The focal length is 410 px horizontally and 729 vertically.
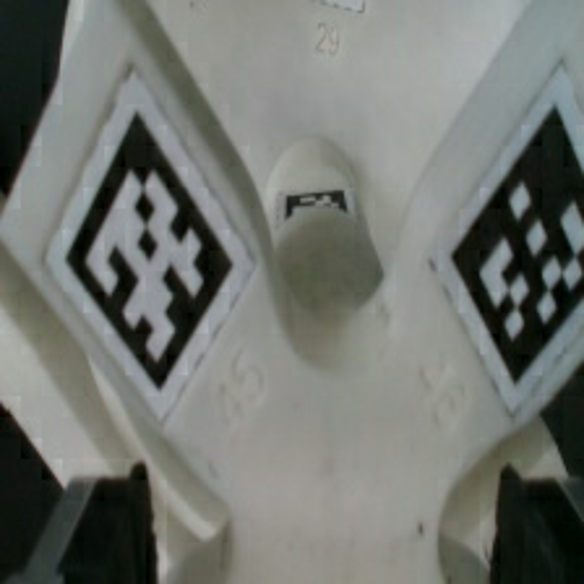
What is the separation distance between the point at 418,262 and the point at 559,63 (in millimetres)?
26

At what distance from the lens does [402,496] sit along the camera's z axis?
0.079 m

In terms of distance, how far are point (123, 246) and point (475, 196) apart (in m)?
0.057

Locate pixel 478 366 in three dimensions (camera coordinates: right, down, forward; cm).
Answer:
(3.2, 0.8, 7.3)

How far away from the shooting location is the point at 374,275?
0.340 ft

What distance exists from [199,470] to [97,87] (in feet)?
0.134

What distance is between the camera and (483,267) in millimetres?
69

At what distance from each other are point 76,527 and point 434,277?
6.4cm

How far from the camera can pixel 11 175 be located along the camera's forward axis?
0.176 metres

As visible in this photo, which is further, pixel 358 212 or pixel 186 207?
pixel 358 212

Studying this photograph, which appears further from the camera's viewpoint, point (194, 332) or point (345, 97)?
point (345, 97)

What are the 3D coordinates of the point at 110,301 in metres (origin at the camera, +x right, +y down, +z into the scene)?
(-0.031, 0.001, 0.070)

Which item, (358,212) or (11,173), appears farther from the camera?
(11,173)

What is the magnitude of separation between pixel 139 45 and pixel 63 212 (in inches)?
0.81

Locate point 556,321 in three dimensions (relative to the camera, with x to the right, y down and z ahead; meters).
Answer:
(0.045, 0.003, 0.072)

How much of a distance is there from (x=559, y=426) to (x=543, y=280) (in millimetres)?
169

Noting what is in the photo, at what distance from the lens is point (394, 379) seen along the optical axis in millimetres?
74

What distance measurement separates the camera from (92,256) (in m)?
0.068

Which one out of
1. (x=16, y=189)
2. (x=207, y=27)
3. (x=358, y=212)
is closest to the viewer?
(x=16, y=189)

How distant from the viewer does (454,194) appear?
0.218 ft

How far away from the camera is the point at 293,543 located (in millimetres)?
81

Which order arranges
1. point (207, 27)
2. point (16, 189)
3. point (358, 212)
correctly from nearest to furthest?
point (16, 189) → point (358, 212) → point (207, 27)

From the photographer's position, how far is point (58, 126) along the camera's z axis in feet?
0.207
